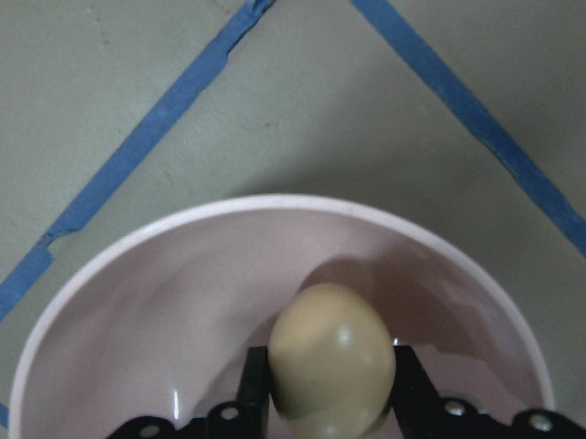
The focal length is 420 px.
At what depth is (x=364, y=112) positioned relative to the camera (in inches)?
6.41

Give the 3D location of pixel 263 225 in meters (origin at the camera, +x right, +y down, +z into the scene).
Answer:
(-0.012, 0.002, 0.152)

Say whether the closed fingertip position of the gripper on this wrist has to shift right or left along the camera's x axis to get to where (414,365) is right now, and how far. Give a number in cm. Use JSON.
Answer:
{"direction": "right", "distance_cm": 2.6}

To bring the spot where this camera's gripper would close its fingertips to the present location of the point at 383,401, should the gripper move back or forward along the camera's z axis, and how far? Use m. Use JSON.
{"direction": "back", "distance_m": 0.023}

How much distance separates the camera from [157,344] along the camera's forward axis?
0.531 ft

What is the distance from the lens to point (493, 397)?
0.13 m

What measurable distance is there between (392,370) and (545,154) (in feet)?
0.34

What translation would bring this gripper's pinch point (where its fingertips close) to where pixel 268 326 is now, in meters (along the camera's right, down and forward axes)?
(-0.023, -0.014, 0.015)

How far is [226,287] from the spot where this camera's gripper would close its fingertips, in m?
0.05

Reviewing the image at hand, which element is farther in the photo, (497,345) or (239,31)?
(239,31)

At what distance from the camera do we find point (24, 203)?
170 mm

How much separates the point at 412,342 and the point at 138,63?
0.15 meters

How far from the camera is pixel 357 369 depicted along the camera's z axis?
13.5 cm

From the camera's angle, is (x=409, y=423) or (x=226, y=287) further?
(x=226, y=287)

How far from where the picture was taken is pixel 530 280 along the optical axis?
0.18 metres

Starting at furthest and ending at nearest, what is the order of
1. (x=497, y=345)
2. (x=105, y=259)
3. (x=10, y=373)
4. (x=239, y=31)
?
1. (x=10, y=373)
2. (x=239, y=31)
3. (x=497, y=345)
4. (x=105, y=259)

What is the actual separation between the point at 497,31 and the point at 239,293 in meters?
0.14

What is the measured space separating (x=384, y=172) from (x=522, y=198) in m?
0.06

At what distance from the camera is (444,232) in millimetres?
174

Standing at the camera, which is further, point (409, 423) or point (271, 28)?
point (271, 28)

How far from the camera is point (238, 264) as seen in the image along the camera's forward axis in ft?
0.54

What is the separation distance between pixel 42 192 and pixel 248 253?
8.7 centimetres

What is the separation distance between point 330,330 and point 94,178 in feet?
0.36

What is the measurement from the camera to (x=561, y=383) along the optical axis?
190 mm

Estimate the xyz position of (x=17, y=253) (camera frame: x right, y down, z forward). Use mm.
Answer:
(-114, 13, 174)

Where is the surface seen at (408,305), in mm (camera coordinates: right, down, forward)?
(42, 31, 156)

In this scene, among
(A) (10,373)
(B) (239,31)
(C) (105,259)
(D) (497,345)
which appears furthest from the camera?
(A) (10,373)
